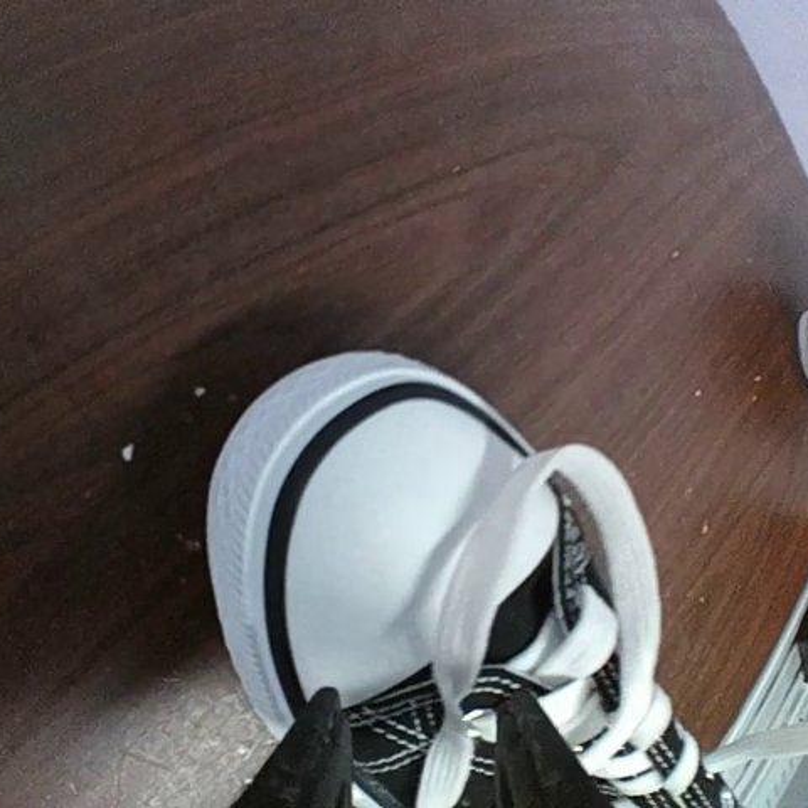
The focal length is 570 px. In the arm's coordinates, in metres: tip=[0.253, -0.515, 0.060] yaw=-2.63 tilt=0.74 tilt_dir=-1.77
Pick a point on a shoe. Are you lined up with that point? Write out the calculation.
Shoe: pixel (409, 563)
Going straight down, the gripper lands at: (395, 695)
Error right in the picture ~ 0.001 m
Error up in the picture ~ 0.028 m
Picture right, in the arm's axes = (cos(yaw), sin(yaw)) = (cos(-2.63), sin(-2.63)) = (-0.872, -0.490)
Picture up, in the arm's axes = (-sin(yaw), cos(yaw)) = (0.490, -0.872)
Move = error right * picture right + error up * picture up = 0.001 * (-0.872, -0.490) + 0.028 * (0.490, -0.872) = (0.013, -0.025) m
Goal = tip + move = (0.253, -0.515) + (0.013, -0.025) = (0.266, -0.540) m
Length of the move = sqrt(0.013**2 + (-0.025)**2) = 0.028 m
Lined up (within 0.02 m)? 0.028 >= 0.02, so no
